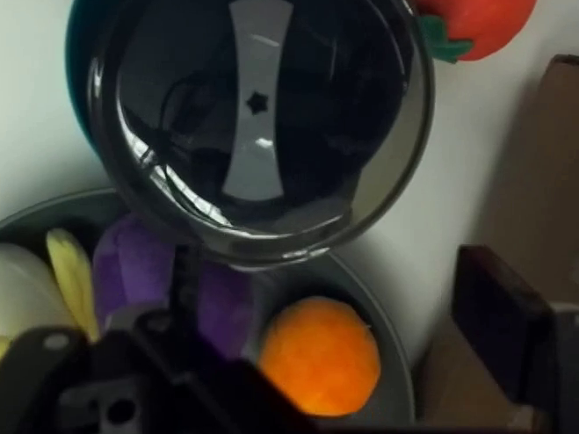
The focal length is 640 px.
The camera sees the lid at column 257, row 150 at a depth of 0.21 metres.
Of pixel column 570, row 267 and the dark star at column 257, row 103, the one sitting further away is pixel column 570, row 267.
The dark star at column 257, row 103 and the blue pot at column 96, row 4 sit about 0.06 metres from each other.
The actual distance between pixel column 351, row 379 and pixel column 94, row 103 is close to 0.16 metres.
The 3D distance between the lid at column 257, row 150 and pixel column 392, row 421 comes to 0.17 metres.
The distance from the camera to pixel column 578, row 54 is 0.30 metres.
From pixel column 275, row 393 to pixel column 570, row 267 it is 0.17 metres.
